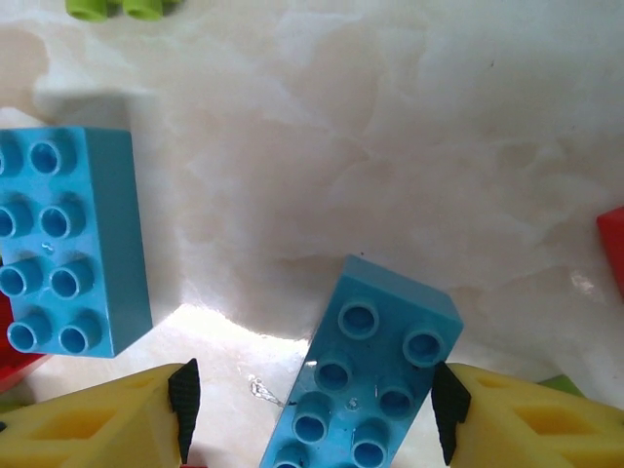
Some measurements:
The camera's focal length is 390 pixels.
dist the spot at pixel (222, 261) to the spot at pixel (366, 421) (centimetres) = 6
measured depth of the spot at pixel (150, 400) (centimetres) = 7
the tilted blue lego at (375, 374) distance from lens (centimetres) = 10
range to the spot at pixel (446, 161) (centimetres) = 10
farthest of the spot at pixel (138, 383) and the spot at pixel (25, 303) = spot at pixel (25, 303)
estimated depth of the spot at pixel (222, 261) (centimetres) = 12
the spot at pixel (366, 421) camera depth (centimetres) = 10
